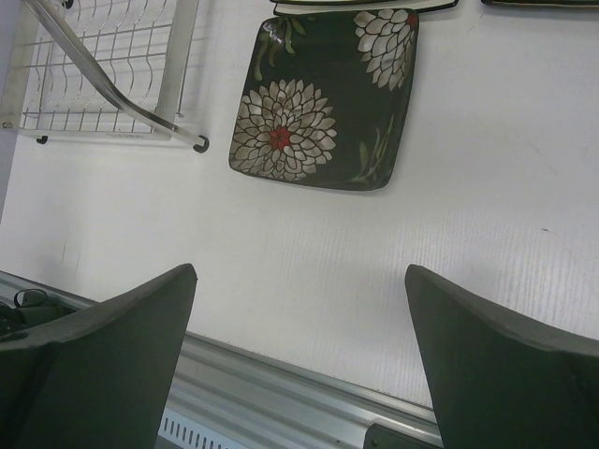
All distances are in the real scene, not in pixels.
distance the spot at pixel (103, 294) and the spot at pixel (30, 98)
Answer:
38.4 cm.
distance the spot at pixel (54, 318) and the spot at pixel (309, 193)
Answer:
44.9 cm.
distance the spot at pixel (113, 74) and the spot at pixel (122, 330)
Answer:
60.8 cm.
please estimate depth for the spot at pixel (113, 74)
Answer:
57.4 cm.
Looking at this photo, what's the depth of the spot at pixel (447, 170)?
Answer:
36.2 cm.
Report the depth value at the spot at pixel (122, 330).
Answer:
9.2 cm.
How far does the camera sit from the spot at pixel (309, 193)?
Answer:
42.6 cm.
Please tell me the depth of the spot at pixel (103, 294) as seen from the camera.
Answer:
56.1 cm.
